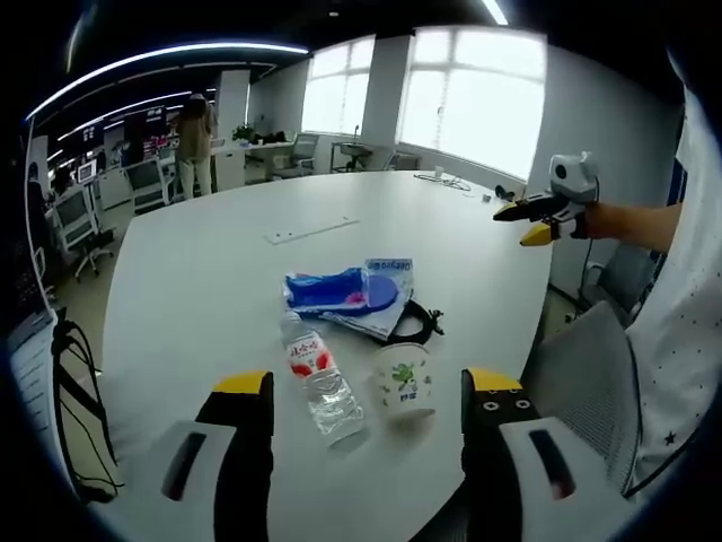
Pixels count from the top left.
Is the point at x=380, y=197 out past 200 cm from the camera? no
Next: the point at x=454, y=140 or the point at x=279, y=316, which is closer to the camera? the point at x=279, y=316
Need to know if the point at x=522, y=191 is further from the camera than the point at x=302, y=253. yes
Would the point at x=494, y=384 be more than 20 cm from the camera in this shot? no
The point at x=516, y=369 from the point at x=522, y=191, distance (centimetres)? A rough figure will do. 169 cm
